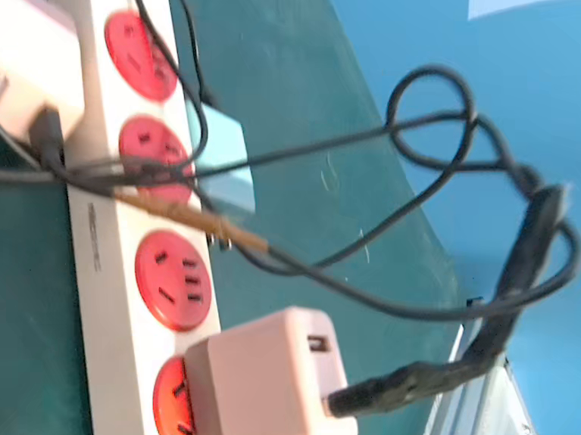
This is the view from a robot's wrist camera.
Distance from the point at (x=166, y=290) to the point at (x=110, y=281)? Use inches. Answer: 0.8 inches
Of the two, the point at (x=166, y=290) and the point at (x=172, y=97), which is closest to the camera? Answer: The point at (x=166, y=290)
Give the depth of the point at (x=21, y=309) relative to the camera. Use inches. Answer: 6.1 inches
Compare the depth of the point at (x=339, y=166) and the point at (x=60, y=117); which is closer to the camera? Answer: The point at (x=60, y=117)
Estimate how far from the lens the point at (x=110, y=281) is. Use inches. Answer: 6.7 inches
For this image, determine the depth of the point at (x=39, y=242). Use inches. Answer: 6.7 inches
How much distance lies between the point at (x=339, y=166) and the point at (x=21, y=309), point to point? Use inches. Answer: 10.9 inches
